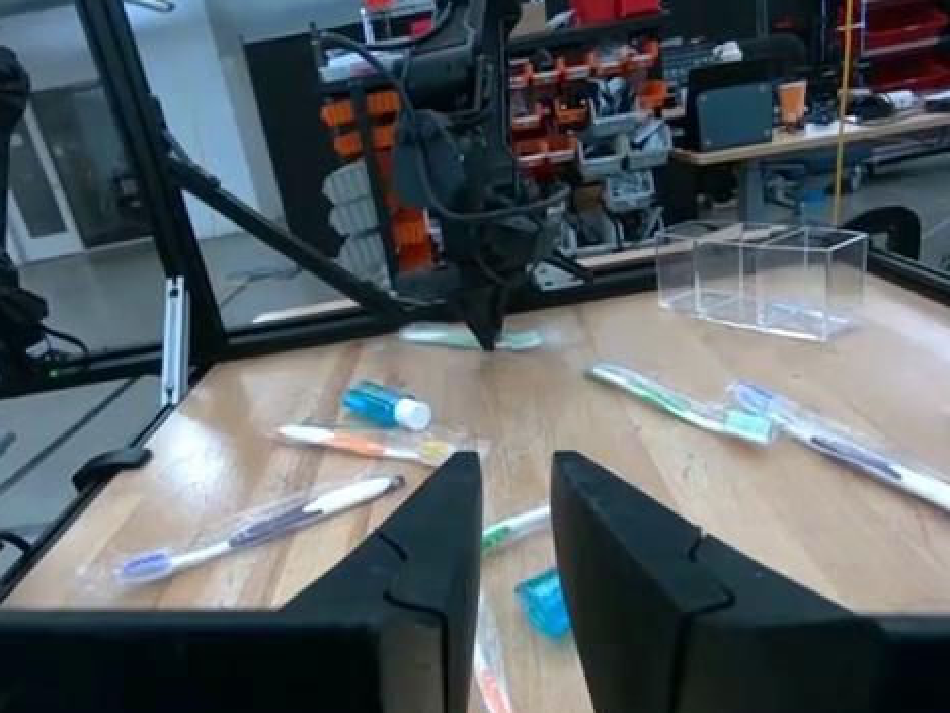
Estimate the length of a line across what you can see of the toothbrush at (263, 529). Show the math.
Actual size ≈ 18.4 cm
Opposite edges: (118, 579), (404, 482)
Size in the image = √((404 - 118)² + (579 - 482)²) = 302 px
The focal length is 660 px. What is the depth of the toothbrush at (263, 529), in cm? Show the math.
Depth = focal length × actual size / size in the image = 660 × 18.4 / 302 = 40.2 cm
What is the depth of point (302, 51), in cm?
392.5
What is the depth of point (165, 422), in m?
0.629
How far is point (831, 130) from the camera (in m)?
2.107
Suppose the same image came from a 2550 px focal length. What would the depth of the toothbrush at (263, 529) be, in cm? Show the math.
Depth = focal length × actual size / size in the image = 2550 × 18.4 / 302 = 155.4 cm
